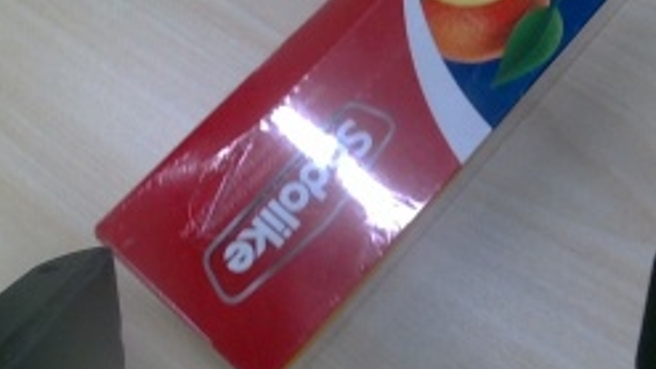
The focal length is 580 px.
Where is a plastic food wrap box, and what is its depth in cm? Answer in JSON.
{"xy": [274, 208], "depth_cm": 12.9}
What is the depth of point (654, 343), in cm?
9.2
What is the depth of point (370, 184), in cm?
12.7
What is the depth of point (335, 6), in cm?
13.6
